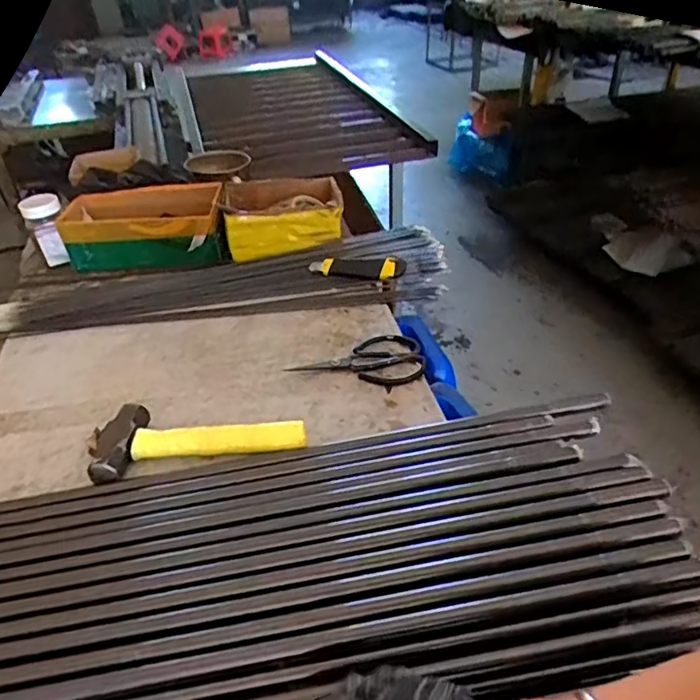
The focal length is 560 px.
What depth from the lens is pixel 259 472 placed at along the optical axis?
0.616 metres

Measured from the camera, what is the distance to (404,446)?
2.062ft

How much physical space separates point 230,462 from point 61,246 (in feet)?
1.924

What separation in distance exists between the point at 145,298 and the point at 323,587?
623mm

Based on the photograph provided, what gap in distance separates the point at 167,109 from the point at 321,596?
1.812 m

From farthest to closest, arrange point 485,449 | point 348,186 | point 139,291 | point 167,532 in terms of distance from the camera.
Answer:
point 348,186 → point 139,291 → point 485,449 → point 167,532

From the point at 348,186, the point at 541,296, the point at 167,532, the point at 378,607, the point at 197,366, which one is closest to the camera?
the point at 378,607

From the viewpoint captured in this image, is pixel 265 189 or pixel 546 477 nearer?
pixel 546 477

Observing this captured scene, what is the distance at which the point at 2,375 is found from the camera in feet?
2.563

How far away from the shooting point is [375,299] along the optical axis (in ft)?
3.046

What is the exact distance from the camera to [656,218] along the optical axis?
2162mm

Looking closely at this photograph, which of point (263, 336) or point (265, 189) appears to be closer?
point (263, 336)

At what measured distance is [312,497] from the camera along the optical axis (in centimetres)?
57.7

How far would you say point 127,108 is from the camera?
171.0 cm

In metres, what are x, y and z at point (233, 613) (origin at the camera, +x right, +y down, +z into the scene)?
(-0.097, 0.220, 0.471)

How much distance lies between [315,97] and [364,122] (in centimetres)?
28.9

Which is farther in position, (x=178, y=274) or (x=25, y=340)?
(x=178, y=274)

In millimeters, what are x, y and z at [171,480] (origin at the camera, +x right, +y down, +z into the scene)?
(-195, 142, 616)

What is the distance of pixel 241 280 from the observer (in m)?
0.952

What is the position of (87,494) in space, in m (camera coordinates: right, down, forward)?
(-0.280, 0.154, 0.602)

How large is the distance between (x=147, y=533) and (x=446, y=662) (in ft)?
1.000

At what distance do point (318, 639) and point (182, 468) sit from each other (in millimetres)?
256

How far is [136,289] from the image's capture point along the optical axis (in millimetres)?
944
